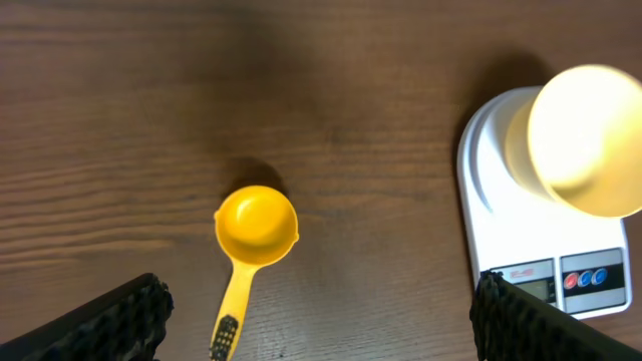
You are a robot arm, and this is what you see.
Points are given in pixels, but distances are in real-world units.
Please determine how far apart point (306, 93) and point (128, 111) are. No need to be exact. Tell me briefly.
Estimated: 6 inches.
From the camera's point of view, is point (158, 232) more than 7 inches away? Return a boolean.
true
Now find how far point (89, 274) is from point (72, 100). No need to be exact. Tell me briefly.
Close to 6 inches.
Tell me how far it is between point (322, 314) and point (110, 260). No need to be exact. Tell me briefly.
Best guess: 7 inches.
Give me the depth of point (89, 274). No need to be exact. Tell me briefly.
11 inches, roughly.
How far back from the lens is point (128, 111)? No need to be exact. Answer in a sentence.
It's 11 inches away.
